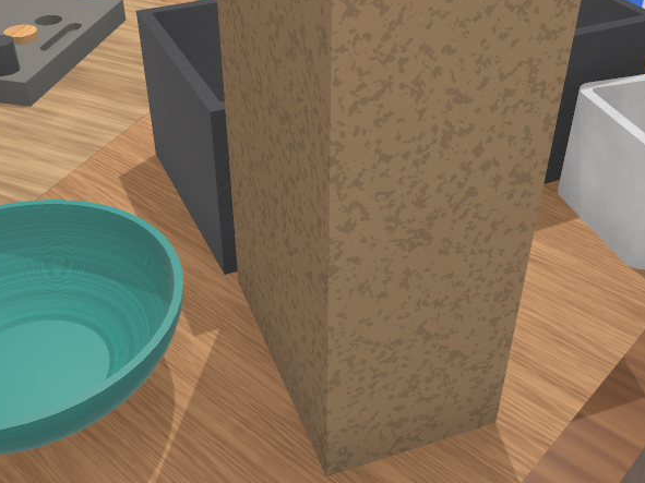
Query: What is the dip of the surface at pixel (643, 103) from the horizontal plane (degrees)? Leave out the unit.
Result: 90
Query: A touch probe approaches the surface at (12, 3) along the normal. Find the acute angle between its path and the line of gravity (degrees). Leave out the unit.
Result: 0
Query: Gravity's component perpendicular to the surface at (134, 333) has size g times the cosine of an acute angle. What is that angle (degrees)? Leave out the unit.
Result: 40
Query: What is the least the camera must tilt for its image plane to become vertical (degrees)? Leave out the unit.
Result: 38
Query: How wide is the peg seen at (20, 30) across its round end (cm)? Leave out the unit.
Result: 3
